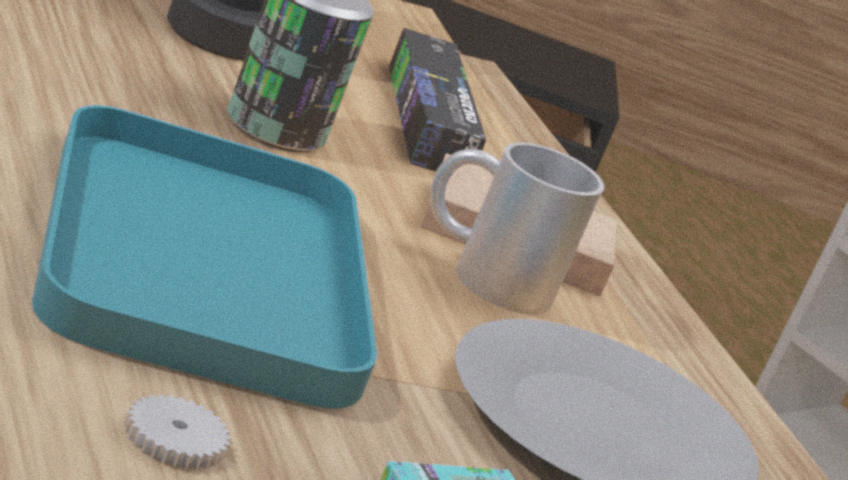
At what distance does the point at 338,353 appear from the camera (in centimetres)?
108.6

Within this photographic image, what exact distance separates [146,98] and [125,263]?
260mm

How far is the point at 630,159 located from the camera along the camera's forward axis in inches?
172.44

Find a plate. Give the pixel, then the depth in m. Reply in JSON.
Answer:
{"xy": [599, 405], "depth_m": 1.143}

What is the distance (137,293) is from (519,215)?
0.264 meters

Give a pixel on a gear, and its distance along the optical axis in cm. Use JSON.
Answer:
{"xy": [177, 432], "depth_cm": 94.2}

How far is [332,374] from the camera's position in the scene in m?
1.022

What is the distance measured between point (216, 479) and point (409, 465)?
9.7 centimetres

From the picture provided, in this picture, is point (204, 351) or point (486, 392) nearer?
point (204, 351)

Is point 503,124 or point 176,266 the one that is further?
point 503,124

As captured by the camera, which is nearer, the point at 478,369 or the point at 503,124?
the point at 478,369

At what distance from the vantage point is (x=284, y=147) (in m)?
1.323

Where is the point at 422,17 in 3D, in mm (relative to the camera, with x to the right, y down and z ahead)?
(-1, -200, 1715)

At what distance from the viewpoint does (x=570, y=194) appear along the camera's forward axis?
1.195m

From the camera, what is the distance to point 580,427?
43.66 inches

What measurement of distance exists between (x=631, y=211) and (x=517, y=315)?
9.466 ft

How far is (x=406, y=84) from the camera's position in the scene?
147.6cm

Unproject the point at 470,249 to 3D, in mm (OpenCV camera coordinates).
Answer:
(30, 6, 1235)

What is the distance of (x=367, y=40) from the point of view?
1604 millimetres
